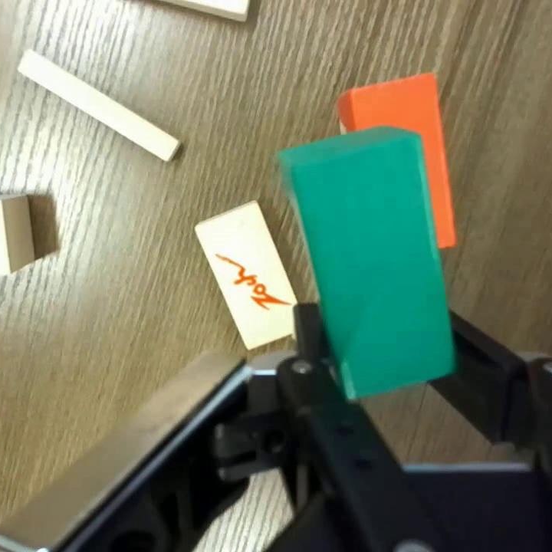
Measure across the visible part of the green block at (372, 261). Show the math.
Physical size ≈ 3.0 cm
Endpoints: (314, 276), (436, 245)
Apparent size = √((436 - 314)² + (276 - 245)²) = 126 px
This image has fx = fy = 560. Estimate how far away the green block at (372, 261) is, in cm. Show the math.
Depth = focal length · physical size / apparent size = 560 · 3.0 / 126 = 13.3 cm
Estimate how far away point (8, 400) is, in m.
0.267
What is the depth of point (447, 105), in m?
0.245
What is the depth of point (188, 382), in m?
0.118
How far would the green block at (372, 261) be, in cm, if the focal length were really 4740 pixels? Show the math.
Depth = focal length · physical size / apparent size = 4740 · 3.0 / 126 = 112.9 cm
